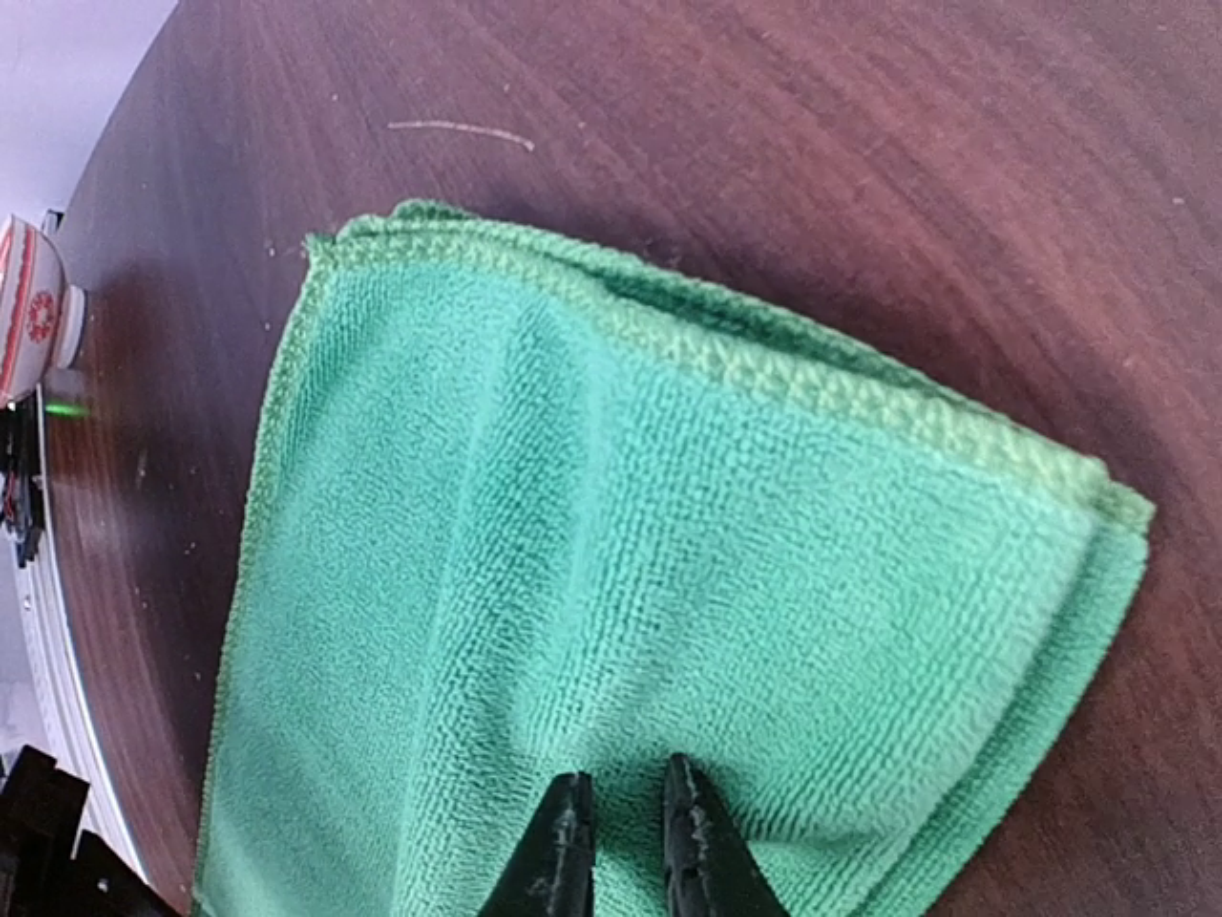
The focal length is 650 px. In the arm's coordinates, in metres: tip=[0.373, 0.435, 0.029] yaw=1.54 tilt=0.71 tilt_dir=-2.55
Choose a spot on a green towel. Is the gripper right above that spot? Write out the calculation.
Green towel: pixel (596, 514)
Going straight down, the gripper lands at: (633, 799)
Error right in the picture ≈ -0.004 m
Error up in the picture ≈ 0.046 m
Picture right, in the arm's axes = (cos(yaw), sin(yaw)) = (cos(1.54), sin(1.54)) = (0.031, 1.000)
Picture up, in the arm's axes = (-sin(yaw), cos(yaw)) = (-1.000, 0.031)
Move = error right × picture right + error up × picture up = -0.004 × (0.031, 1.000) + 0.046 × (-1.000, 0.031) = (-0.046, -0.003) m
New position = tip + move = (0.373, 0.435) + (-0.046, -0.003) = (0.327, 0.432) m
Distance to move = √((-0.046)² + (-0.003)²) = 0.046 m
Lined up (within 0.02 m)? 0.046 ≥ 0.02, so no
